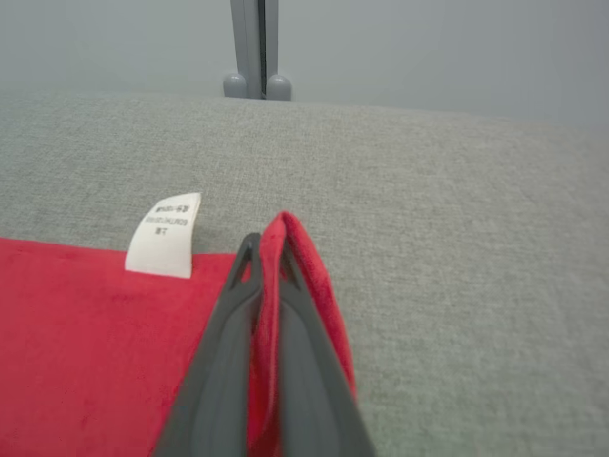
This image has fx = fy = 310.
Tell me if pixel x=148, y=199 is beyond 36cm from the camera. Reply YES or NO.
NO
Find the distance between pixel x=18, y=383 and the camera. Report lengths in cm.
8.7cm
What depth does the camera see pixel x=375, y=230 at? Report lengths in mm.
145mm
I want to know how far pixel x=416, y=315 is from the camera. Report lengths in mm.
121mm
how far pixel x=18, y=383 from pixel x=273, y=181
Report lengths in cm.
13.0cm
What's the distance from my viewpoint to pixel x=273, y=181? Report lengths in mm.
160mm
